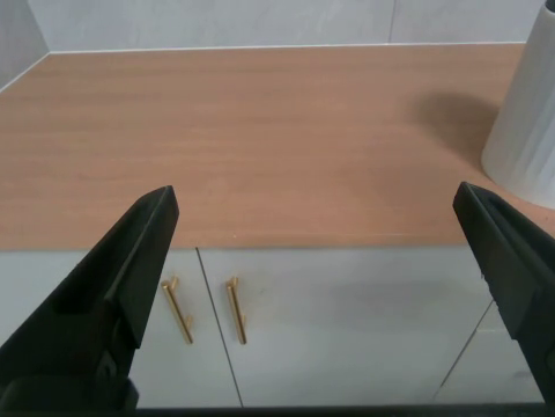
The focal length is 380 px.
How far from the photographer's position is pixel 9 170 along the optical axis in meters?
0.528

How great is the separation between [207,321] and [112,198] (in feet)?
0.717

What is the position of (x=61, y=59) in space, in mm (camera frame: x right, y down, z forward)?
(-477, -329, 844)

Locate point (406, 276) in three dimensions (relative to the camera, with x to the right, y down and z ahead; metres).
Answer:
(0.163, 0.086, 0.470)

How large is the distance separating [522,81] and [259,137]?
33.9 cm

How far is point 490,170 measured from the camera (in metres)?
0.465

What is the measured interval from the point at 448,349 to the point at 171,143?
56.6 cm

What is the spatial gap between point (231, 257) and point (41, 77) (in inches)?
24.83

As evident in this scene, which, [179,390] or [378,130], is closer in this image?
[378,130]

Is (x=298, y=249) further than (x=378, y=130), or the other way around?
(x=378, y=130)

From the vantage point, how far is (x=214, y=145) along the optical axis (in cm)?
55.4

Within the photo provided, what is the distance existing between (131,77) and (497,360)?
2.912 feet

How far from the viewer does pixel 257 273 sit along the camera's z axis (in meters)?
0.464

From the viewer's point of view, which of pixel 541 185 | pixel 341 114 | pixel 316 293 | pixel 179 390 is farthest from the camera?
pixel 179 390

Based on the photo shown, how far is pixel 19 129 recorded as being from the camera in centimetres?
61.6

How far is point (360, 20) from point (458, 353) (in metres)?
0.704

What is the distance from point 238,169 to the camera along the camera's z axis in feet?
1.655

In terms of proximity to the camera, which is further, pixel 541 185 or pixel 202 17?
pixel 202 17

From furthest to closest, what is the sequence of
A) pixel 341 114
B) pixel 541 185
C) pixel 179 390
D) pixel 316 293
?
pixel 179 390, pixel 341 114, pixel 316 293, pixel 541 185

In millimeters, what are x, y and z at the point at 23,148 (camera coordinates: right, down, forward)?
(-380, -89, 570)

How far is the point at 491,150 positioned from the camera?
0.460m

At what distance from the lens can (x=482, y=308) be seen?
21.10 inches

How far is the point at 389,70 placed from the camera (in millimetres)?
750
